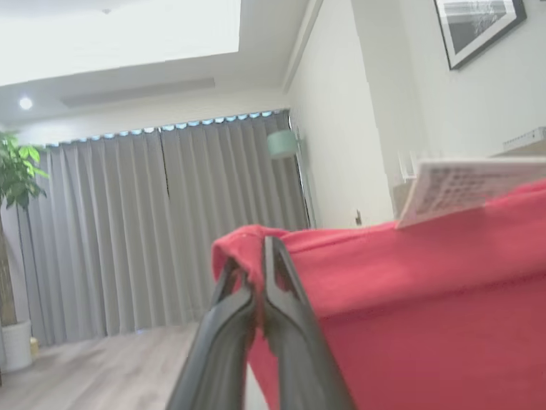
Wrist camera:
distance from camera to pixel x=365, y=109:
205.7 cm
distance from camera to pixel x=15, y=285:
308.1 cm
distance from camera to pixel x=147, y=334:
324.3 cm
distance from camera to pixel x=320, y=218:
335.0 cm
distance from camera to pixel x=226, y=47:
303.1 cm
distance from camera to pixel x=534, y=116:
129.9 cm
